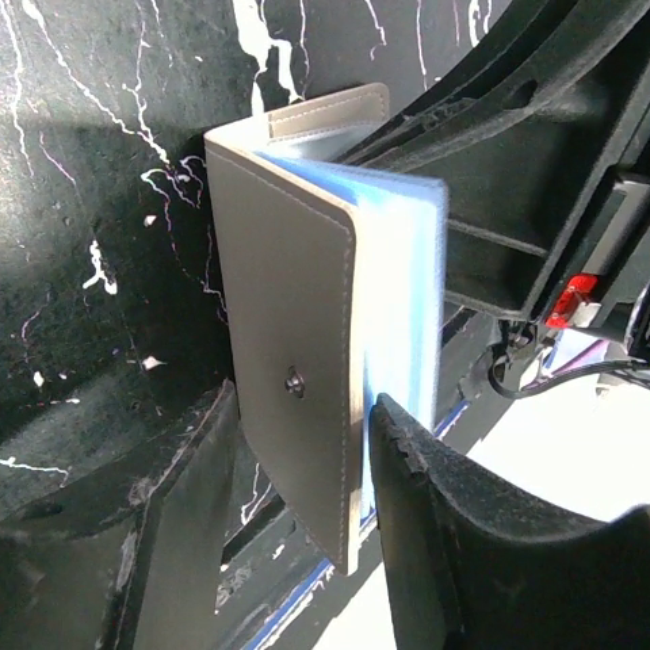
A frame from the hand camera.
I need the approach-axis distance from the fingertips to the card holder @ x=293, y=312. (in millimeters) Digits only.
16
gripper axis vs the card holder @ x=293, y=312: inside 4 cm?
Yes.
